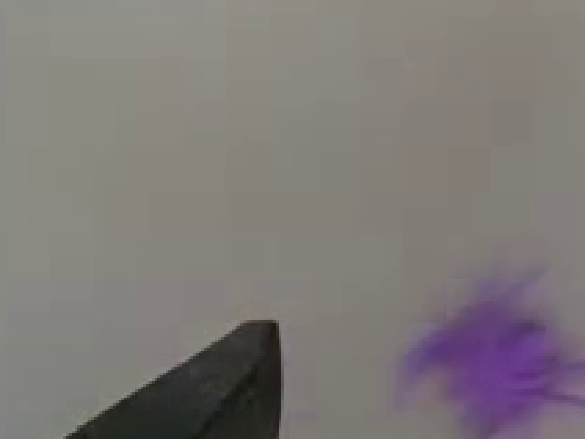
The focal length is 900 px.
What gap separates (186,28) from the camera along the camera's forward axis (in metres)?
0.145

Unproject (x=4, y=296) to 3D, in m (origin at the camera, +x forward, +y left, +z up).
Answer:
(0.158, 0.049, -0.013)

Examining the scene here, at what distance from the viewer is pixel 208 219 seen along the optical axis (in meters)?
0.151

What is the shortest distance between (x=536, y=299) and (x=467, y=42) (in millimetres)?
44

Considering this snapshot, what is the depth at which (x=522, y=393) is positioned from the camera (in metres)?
0.148

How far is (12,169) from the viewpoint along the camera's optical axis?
154mm

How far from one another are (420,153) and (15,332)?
77mm

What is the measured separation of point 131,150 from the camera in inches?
5.91

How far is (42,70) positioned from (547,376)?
0.098 meters

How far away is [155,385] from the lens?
0.088 m

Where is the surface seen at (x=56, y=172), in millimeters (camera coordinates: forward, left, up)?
(153, 39, 8)

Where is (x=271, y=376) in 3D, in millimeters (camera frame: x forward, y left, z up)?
(102, 2, -18)

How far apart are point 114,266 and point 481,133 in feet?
0.214

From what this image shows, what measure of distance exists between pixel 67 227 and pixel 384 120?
5.7cm

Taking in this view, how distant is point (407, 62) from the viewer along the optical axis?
0.463 feet

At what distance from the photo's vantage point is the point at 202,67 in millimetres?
146

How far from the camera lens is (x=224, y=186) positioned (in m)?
0.149

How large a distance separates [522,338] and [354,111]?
4.7 cm
